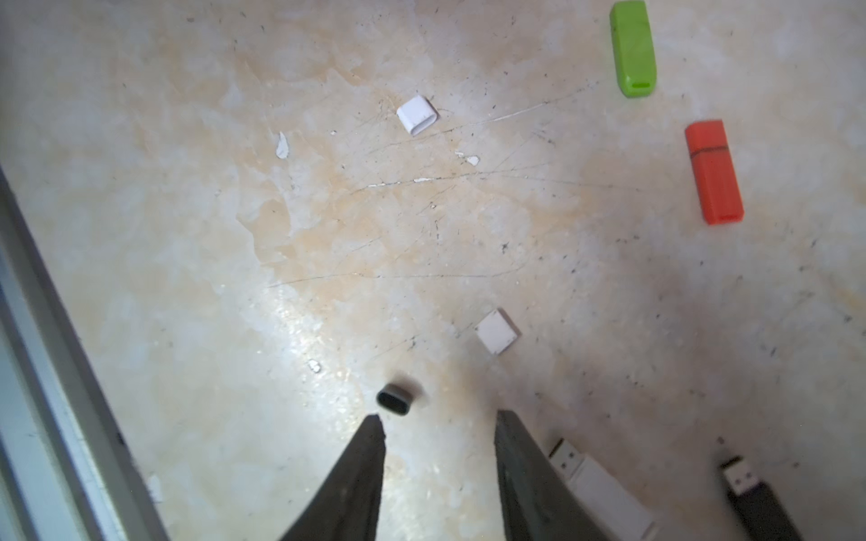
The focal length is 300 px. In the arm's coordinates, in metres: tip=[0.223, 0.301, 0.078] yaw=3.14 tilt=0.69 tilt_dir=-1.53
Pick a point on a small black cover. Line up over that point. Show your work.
Small black cover: pixel (395, 400)
Spot straight below the gripper: (441, 397)
Gap right in the picture: about -0.023 m
Gap up in the picture: about 0.001 m
Picture right, in the arm's axes = (cos(yaw), sin(yaw)) = (cos(3.14), sin(3.14)) = (-1.000, 0.002)
Picture up, in the arm's axes = (-sin(yaw), cos(yaw)) = (-0.002, -1.000)
Move = gap right * picture right + gap up * picture up = -0.023 * (-1.000, 0.002) + 0.001 * (-0.002, -1.000) = (0.023, -0.001) m
Target = tip + move = (0.223, 0.301) + (0.023, -0.001) = (0.246, 0.300) m
Length of the move = sqrt(0.023^2 + (-0.001)^2) = 0.023 m
Already lined up (within 0.02 m)? 0.023 >= 0.02, so no
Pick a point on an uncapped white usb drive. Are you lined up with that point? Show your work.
Uncapped white usb drive: pixel (605, 488)
Spot straight below the gripper: (441, 397)
Gap right in the picture: about 0.080 m
Gap up in the picture: about -0.037 m
Picture right, in the arm's axes = (cos(yaw), sin(yaw)) = (cos(3.14), sin(3.14)) = (-1.000, 0.002)
Picture up, in the arm's axes = (-sin(yaw), cos(yaw)) = (-0.002, -1.000)
Move = gap right * picture right + gap up * picture up = 0.080 * (-1.000, 0.002) + (-0.037) * (-0.002, -1.000) = (-0.080, 0.037) m
Target = tip + move = (0.223, 0.301) + (-0.080, 0.037) = (0.143, 0.338) m
Length of the move = sqrt((-0.080)^2 + 0.037^2) = 0.088 m
Lined up (within 0.02 m)? 0.088 >= 0.02, so no
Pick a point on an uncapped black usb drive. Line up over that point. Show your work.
Uncapped black usb drive: pixel (761, 508)
Spot straight below the gripper: (441, 397)
Gap right in the picture: about 0.149 m
Gap up in the picture: about -0.042 m
Picture right, in the arm's axes = (cos(yaw), sin(yaw)) = (cos(3.14), sin(3.14)) = (-1.000, 0.002)
Picture up, in the arm's axes = (-sin(yaw), cos(yaw)) = (-0.002, -1.000)
Move = gap right * picture right + gap up * picture up = 0.149 * (-1.000, 0.002) + (-0.042) * (-0.002, -1.000) = (-0.149, 0.042) m
Target = tip + move = (0.223, 0.301) + (-0.149, 0.042) = (0.074, 0.343) m
Length of the move = sqrt((-0.149)^2 + 0.042^2) = 0.155 m
Already lined up (within 0.02 m)? 0.155 >= 0.02, so no
